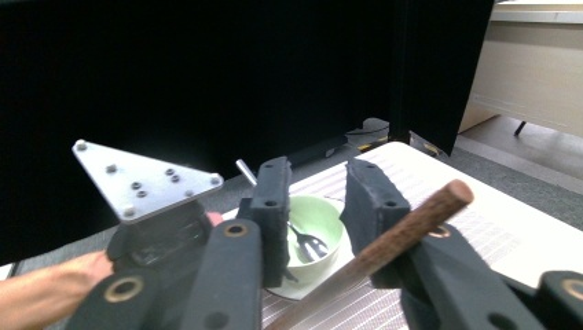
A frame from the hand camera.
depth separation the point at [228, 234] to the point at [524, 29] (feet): 4.0
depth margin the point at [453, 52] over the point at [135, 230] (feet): 3.5
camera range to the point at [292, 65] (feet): 4.5
